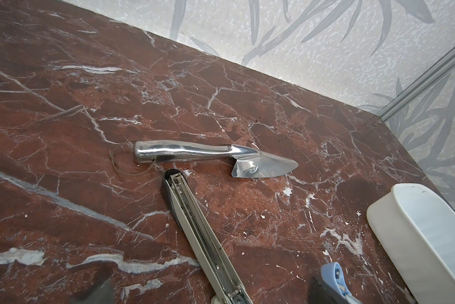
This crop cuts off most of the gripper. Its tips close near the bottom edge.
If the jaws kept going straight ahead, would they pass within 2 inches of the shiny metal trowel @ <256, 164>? no
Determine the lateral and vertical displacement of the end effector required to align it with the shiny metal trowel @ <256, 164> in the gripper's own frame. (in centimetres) In gripper coordinates, pointing the fingers straight at the shiny metal trowel @ <256, 164> calls for a shift of 7.8 centimetres right and 3.8 centimetres down.
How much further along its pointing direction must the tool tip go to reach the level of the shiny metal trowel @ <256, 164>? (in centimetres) The shiny metal trowel @ <256, 164> lies ahead of the gripper tips, along the gripper axis, by 22.8 centimetres.
